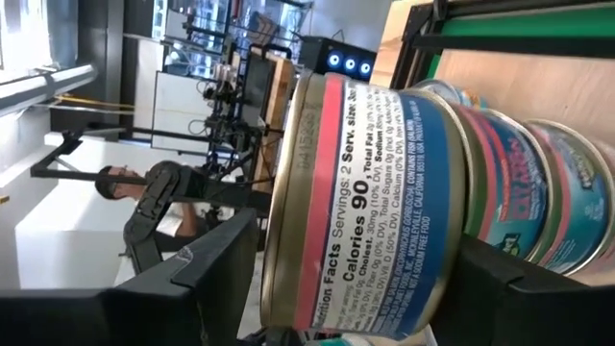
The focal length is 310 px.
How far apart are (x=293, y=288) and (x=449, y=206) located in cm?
4.4

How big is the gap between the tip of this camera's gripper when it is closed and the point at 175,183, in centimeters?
43.1

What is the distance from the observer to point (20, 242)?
132.81 inches

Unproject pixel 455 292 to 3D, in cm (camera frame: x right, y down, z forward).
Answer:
(3.6, 3.0, 7.5)

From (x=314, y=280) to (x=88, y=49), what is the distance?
442.0cm

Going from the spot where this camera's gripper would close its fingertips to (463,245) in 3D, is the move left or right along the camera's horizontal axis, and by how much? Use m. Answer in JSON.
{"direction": "right", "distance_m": 0.028}

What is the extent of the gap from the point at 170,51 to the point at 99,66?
86.5cm

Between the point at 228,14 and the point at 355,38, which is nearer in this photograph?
the point at 355,38

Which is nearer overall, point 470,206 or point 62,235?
point 470,206

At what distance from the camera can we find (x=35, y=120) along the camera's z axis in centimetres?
356.5

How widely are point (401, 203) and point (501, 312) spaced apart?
2.9 cm

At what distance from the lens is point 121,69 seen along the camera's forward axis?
11.724 feet

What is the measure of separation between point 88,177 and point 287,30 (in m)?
2.817

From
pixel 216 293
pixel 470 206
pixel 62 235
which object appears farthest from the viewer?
pixel 62 235

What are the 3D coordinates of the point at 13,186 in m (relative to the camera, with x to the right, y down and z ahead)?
(-3.085, 0.179, 3.277)

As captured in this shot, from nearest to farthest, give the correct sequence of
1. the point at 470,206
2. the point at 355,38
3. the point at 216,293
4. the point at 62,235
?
the point at 216,293
the point at 470,206
the point at 355,38
the point at 62,235

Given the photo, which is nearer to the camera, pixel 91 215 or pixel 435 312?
pixel 435 312

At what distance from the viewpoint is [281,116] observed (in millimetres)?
1537

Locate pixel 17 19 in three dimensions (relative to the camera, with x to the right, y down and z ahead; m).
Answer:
(-2.455, -1.284, 2.651)

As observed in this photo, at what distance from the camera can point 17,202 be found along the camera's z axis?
3354 mm

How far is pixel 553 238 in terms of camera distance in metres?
0.120

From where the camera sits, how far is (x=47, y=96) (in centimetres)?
256.2

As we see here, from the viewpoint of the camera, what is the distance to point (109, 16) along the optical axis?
3.431 meters

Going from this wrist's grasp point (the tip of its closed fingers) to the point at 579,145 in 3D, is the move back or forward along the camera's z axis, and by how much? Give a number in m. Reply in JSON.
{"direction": "forward", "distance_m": 0.028}

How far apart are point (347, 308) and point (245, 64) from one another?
2.199 m

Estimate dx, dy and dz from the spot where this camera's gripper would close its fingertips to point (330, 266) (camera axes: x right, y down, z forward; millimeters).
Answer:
(-4, 5, -32)

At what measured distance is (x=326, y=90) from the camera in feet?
0.290
